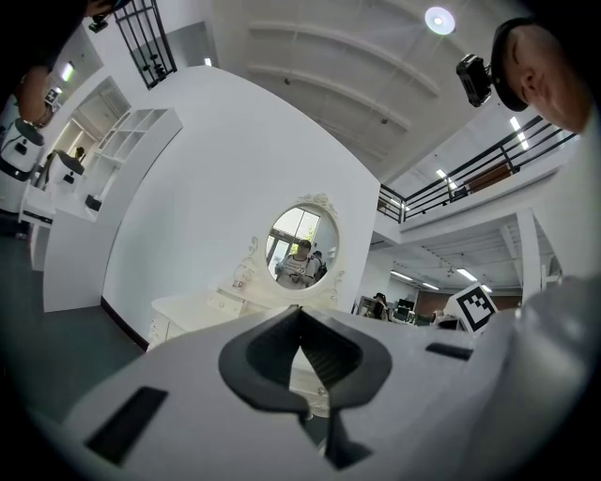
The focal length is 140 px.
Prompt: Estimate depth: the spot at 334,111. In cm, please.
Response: 358.2

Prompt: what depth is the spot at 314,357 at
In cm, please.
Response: 8.5

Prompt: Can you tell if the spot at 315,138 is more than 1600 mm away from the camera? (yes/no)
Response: No

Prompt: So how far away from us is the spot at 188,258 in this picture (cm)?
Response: 76.0

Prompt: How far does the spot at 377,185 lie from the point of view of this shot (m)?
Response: 1.131

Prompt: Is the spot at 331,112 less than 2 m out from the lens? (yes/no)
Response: No

